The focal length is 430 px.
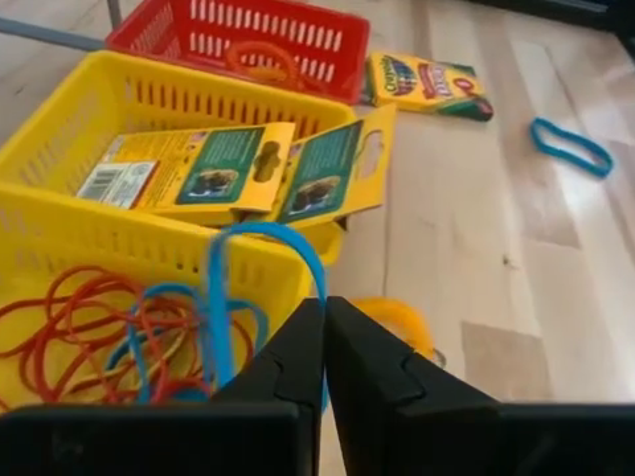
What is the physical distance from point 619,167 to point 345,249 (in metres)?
0.260

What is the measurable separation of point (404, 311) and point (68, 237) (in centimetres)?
16.5

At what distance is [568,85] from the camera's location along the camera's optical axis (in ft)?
1.434

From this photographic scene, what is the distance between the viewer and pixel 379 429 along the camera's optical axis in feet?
0.213

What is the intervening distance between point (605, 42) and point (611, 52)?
21 millimetres

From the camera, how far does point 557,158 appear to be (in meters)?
0.355

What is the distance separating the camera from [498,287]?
0.259 m

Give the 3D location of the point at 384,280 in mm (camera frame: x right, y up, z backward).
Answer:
(37, -24, -245)

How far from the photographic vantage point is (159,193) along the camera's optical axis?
0.695ft

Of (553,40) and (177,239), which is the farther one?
(553,40)

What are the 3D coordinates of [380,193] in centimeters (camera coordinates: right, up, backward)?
(2.3, 1.6, -16.2)

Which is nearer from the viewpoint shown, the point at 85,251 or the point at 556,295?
the point at 85,251

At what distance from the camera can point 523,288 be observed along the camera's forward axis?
262 millimetres

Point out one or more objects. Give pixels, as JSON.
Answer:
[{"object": "blue rubber band", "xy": [214, 298]}]

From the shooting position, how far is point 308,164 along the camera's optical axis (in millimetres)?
205

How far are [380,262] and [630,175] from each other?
0.247 metres

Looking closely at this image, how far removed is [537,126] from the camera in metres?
0.377

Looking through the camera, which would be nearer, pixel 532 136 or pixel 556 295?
pixel 556 295
